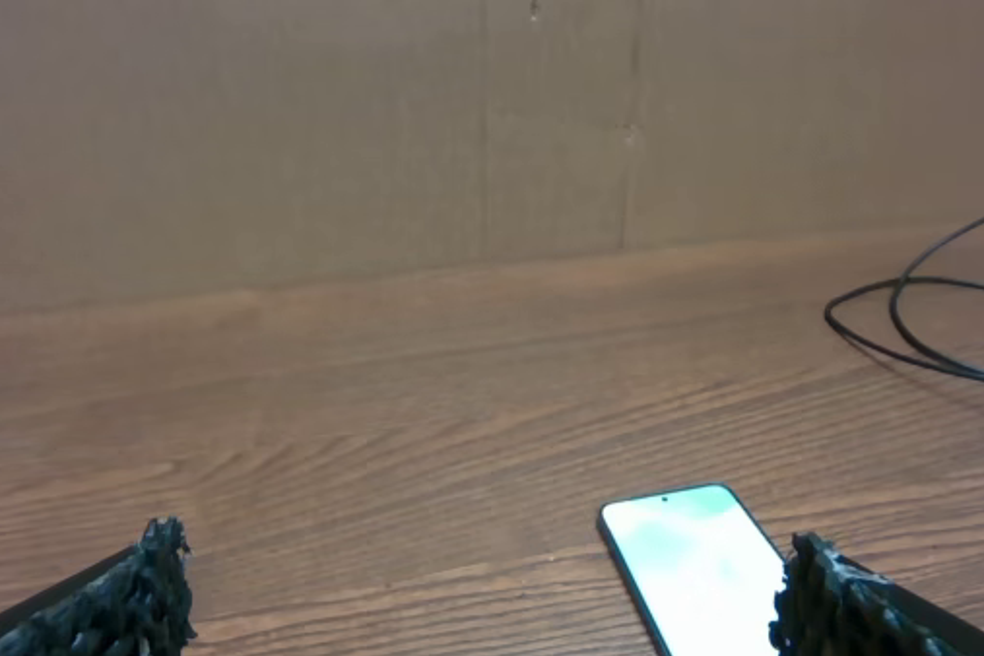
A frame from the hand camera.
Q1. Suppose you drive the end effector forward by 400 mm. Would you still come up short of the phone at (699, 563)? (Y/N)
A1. N

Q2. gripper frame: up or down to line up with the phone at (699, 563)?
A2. down

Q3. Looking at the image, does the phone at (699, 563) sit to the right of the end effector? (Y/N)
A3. Y

